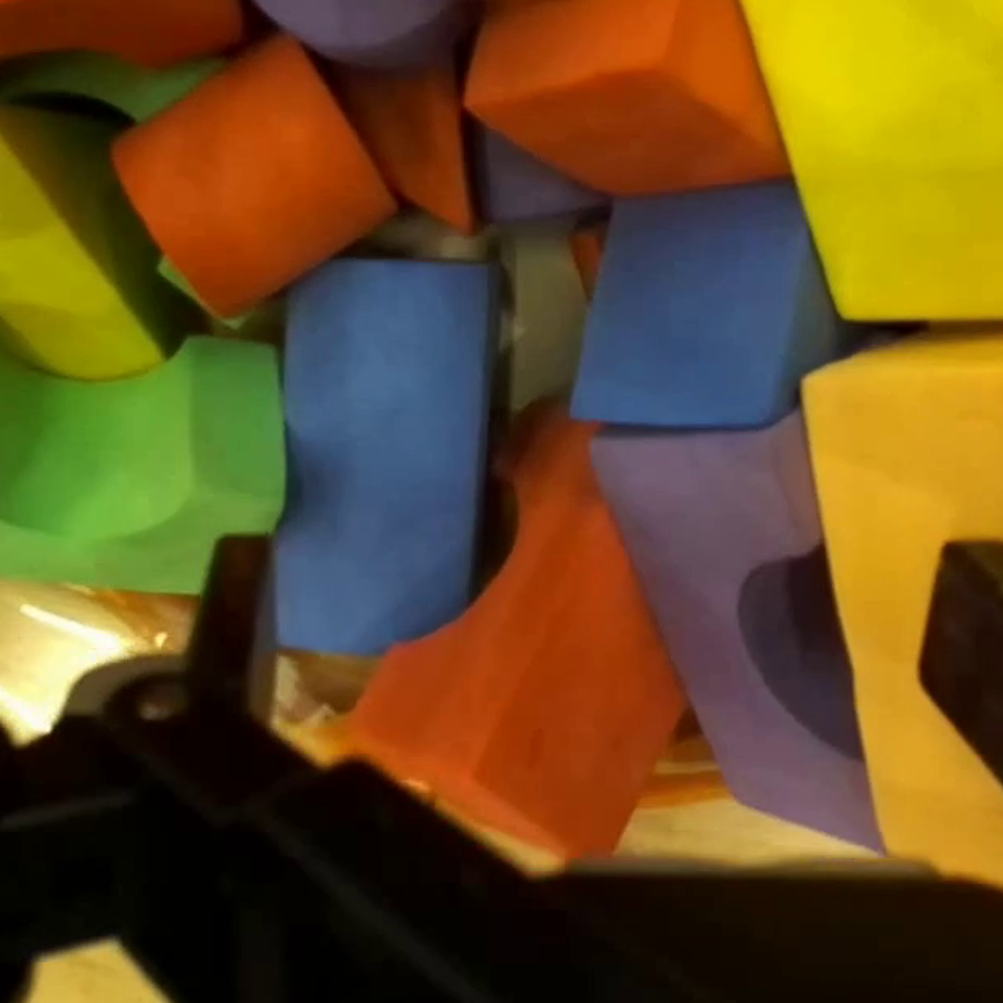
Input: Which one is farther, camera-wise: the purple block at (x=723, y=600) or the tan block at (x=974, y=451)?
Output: The purple block.
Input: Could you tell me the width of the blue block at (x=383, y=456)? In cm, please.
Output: 3cm.
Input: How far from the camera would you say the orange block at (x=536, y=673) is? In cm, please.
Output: 19cm.
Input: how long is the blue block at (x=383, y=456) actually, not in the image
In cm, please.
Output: 7cm.
